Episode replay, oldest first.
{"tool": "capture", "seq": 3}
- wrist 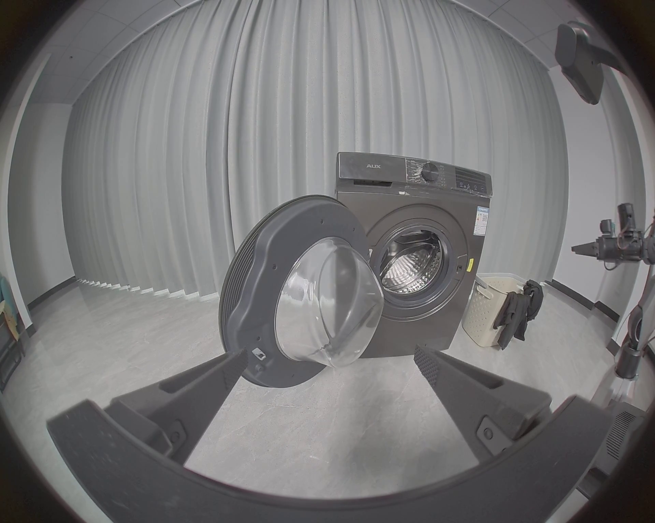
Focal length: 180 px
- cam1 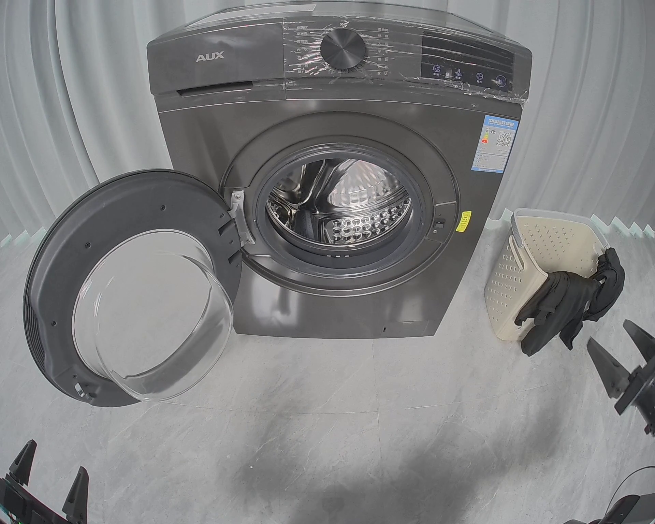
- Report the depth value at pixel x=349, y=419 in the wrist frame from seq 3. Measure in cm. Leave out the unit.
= 48.8
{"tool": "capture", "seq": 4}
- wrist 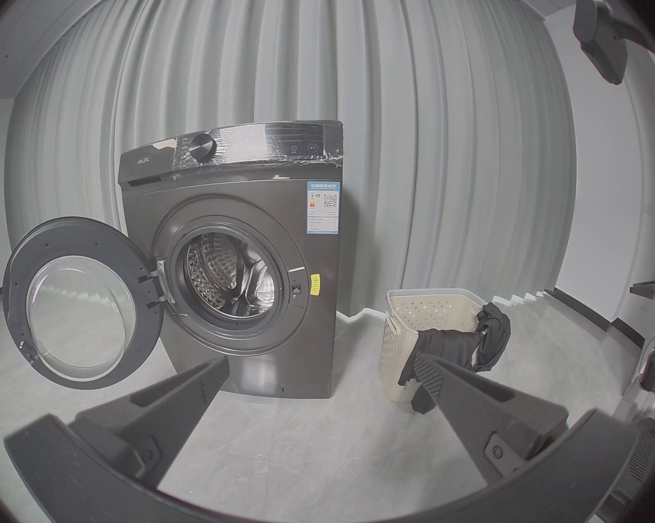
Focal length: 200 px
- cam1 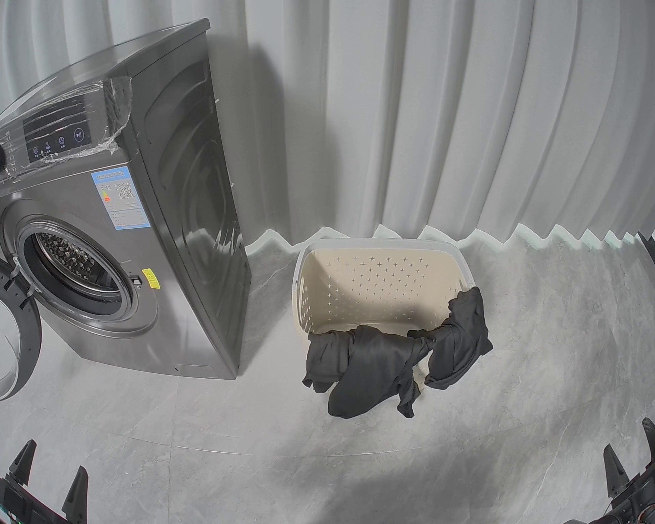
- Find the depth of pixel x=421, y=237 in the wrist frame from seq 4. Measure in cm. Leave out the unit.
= 101.7
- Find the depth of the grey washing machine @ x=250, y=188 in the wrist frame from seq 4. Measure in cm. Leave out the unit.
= 37.6
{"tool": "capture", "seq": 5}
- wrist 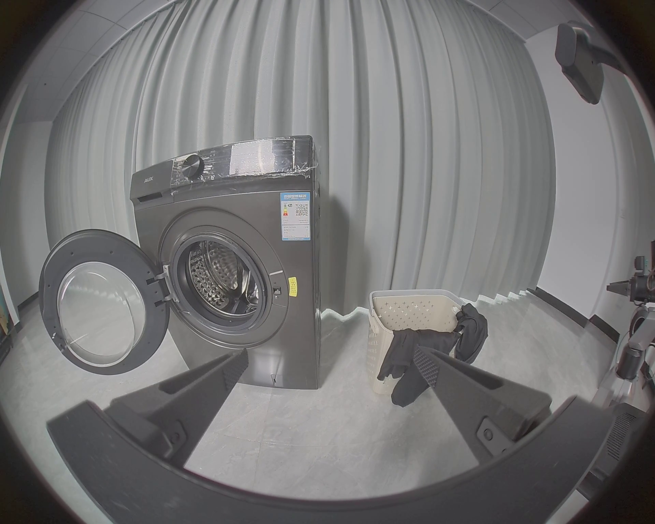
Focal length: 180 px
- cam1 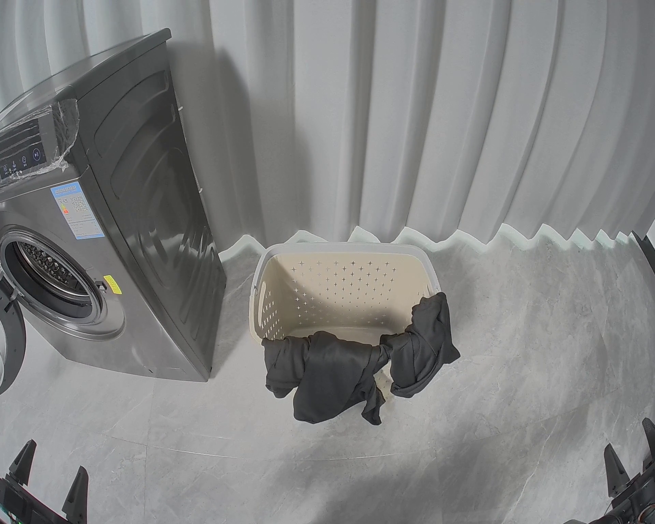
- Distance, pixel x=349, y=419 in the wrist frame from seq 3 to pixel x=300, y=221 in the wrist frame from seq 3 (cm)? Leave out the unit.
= 65.7
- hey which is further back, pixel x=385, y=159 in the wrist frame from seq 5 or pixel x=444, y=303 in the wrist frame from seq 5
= pixel x=385, y=159 in the wrist frame from seq 5
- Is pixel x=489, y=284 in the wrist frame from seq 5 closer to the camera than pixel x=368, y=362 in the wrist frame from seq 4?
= No.
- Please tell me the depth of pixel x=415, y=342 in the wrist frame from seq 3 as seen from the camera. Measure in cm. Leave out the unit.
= 70.7
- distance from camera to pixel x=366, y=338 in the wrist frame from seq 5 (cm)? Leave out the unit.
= 90.0
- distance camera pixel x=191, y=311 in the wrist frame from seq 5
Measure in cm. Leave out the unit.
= 48.7
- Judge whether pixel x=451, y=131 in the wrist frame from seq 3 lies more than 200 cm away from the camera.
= No.
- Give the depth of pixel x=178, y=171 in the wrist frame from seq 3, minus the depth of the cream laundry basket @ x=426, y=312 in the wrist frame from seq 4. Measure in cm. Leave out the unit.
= 14.8
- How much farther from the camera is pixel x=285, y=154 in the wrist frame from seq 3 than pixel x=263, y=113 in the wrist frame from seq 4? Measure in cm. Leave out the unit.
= 16.0
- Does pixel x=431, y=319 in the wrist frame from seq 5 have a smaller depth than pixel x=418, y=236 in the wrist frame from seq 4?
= Yes.
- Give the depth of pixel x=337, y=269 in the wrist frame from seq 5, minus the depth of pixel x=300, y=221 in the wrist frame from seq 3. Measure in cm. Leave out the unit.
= 72.6
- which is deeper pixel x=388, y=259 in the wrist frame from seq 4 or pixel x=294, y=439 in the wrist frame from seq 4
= pixel x=388, y=259 in the wrist frame from seq 4
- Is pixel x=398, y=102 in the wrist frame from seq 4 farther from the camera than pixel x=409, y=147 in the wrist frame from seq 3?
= No.
